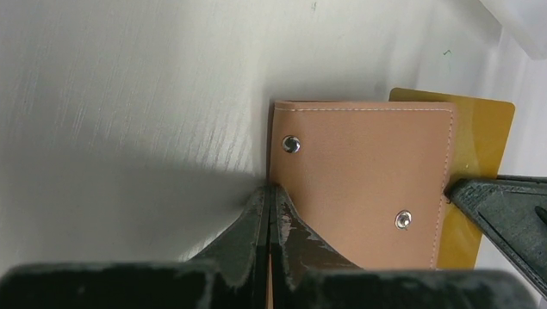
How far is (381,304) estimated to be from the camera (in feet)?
0.103

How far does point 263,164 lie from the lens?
0.490 feet

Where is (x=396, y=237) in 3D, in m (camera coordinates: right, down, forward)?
(0.055, 0.037, 0.167)

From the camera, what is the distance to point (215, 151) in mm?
134

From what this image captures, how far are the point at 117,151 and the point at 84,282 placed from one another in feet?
0.278

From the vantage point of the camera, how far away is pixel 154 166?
0.120 m

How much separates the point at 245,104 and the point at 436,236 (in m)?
0.109

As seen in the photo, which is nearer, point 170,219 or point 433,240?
point 170,219

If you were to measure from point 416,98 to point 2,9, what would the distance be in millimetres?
159

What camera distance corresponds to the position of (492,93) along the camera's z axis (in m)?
0.293

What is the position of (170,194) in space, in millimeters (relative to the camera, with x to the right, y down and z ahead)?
(-34, 14, 125)

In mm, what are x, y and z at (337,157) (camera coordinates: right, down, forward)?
(25, 1, 148)

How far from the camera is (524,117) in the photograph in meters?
0.357

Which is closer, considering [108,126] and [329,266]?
[329,266]

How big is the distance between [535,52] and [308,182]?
0.706 ft

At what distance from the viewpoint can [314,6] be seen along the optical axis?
15.1 centimetres

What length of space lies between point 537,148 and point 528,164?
0.025 metres

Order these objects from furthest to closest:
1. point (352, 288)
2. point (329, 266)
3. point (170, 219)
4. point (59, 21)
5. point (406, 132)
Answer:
point (406, 132)
point (170, 219)
point (59, 21)
point (329, 266)
point (352, 288)

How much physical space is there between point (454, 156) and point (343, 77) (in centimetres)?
6.1

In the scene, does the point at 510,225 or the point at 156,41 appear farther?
the point at 510,225

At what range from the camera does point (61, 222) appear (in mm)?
104

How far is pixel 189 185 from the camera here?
0.424 feet

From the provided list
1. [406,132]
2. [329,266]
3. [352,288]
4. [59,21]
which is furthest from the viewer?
[406,132]
